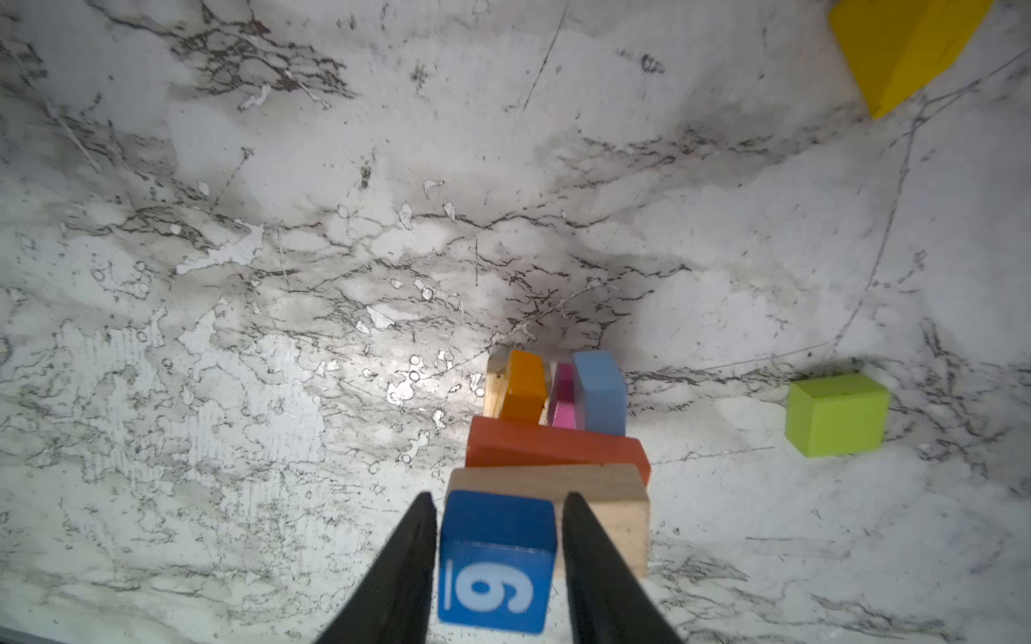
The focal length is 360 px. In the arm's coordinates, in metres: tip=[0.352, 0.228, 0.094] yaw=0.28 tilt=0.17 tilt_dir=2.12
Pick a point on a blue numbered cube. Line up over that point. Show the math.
Blue numbered cube: pixel (497, 557)
Where the gripper would land: (496, 515)
Error right in the image ≈ 0.001 m
Error up in the image ≈ -0.005 m
Image right, in the arm's axes = (cos(yaw), sin(yaw)) = (cos(0.28), sin(0.28)) = (0.961, 0.276)
Image up, in the arm's axes = (-sin(yaw), cos(yaw)) = (-0.276, 0.961)
Move = error right × image right + error up × image up = 0.001 × (0.961, 0.276) + (-0.005) × (-0.276, 0.961) = (0.002, -0.005) m
Goal = tip + move = (0.352, 0.228) + (0.002, -0.005) = (0.354, 0.223) m
Distance to move = √(0.002² + (-0.005)²) = 0.005 m
Lined up to begin with (within 0.02 m)? 0.005 < 0.02, so yes
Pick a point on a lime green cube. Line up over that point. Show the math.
Lime green cube: pixel (834, 415)
Where the gripper would land: (496, 515)
Error right in the image ≈ 0.142 m
Error up in the image ≈ -0.010 m, ignoring height (the point only appears above the landing spot because of the viewpoint)
Image right, in the arm's axes = (cos(yaw), sin(yaw)) = (cos(0.28), sin(0.28)) = (0.961, 0.276)
Image up, in the arm's axes = (-sin(yaw), cos(yaw)) = (-0.276, 0.961)
Move = error right × image right + error up × image up = 0.142 × (0.961, 0.276) + (-0.010) × (-0.276, 0.961) = (0.139, 0.030) m
Goal = tip + move = (0.352, 0.228) + (0.139, 0.030) = (0.491, 0.258) m
Distance to move = √(0.139² + 0.030²) = 0.142 m
Lined up to begin with (within 0.02 m)? 0.142 ≥ 0.02, so no
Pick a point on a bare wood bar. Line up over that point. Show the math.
Bare wood bar: pixel (608, 502)
Where the gripper would land: (496, 515)
Error right in the image ≈ 0.031 m
Error up in the image ≈ -0.002 m
Image right, in the arm's axes = (cos(yaw), sin(yaw)) = (cos(0.28), sin(0.28)) = (0.961, 0.276)
Image up, in the arm's axes = (-sin(yaw), cos(yaw)) = (-0.276, 0.961)
Move = error right × image right + error up × image up = 0.031 × (0.961, 0.276) + (-0.002) × (-0.276, 0.961) = (0.030, 0.007) m
Goal = tip + move = (0.352, 0.228) + (0.030, 0.007) = (0.382, 0.235) m
Distance to move = √(0.030² + 0.007²) = 0.031 m
Lined up to begin with (within 0.02 m)? 0.031 ≥ 0.02, so no
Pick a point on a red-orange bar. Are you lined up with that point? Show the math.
Red-orange bar: pixel (557, 446)
Where the gripper would land: (496, 515)
Error right in the image ≈ 0.019 m
Error up in the image ≈ 0.001 m
Image right, in the arm's axes = (cos(yaw), sin(yaw)) = (cos(0.28), sin(0.28)) = (0.961, 0.276)
Image up, in the arm's axes = (-sin(yaw), cos(yaw)) = (-0.276, 0.961)
Move = error right × image right + error up × image up = 0.019 × (0.961, 0.276) + 0.001 × (-0.276, 0.961) = (0.018, 0.006) m
Goal = tip + move = (0.352, 0.228) + (0.018, 0.006) = (0.370, 0.234) m
Distance to move = √(0.018² + 0.006²) = 0.019 m
Lined up (within 0.02 m)? 0.019 < 0.02, so yes
